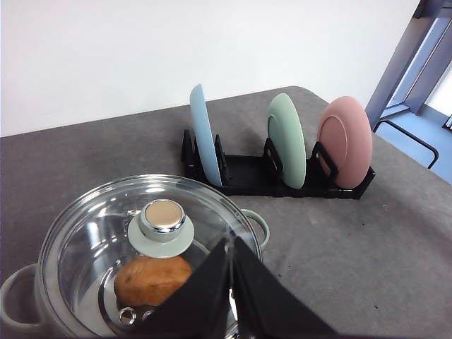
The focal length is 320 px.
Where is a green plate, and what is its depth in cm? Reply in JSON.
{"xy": [284, 130], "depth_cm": 59.2}
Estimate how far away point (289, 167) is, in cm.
62.8
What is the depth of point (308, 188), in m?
0.705
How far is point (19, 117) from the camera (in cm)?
66.1
